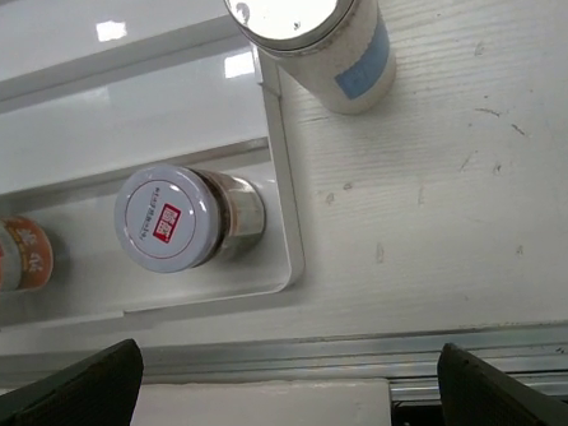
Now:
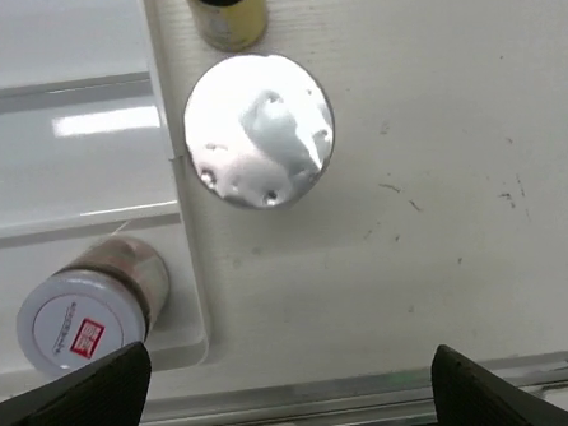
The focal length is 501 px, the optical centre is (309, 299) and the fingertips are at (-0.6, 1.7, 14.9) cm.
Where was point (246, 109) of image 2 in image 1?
out of view
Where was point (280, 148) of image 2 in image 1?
out of view
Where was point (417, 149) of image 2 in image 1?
[517, 67]
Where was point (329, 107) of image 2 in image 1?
out of view
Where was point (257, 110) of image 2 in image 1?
out of view
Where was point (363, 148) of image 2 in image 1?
[457, 72]
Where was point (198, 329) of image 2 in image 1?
[287, 268]
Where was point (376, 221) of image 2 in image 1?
[473, 149]
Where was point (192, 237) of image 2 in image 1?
[284, 167]
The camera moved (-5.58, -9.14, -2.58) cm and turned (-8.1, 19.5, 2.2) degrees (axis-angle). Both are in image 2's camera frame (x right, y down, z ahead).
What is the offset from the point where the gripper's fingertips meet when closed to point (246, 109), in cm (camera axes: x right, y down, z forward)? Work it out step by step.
Same point in image 1: out of view, so can't triangulate
Depth by eye ≈ 18.0 cm
Right of the camera = (x − centre x) × depth ÷ focal length = (246 − 309) × 18.0 ÷ 501 = -2.3 cm
Down from the camera = (y − centre y) × depth ÷ focal length = (109 − 299) × 18.0 ÷ 501 = -6.8 cm
From the fingertips = (right, down, depth) − fingertips = (-2.3, -6.8, 18.0) − (-0.6, 1.7, 14.9) = (-1.7, -8.5, 3.1) cm
Would the fingertips close on that exact spot? no
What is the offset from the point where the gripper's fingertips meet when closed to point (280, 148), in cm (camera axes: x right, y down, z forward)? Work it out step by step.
Same point in image 1: out of view, so can't triangulate
Depth by eye ≈ 18.6 cm
Right of the camera = (x − centre x) × depth ÷ focal length = (280 − 309) × 18.6 ÷ 501 = -1.1 cm
Down from the camera = (y − centre y) × depth ÷ focal length = (148 − 299) × 18.6 ÷ 501 = -5.6 cm
From the fingertips = (right, down, depth) − fingertips = (-1.1, -5.6, 18.6) − (-0.6, 1.7, 14.9) = (-0.5, -7.3, 3.7) cm
Would the fingertips close on that exact spot? no
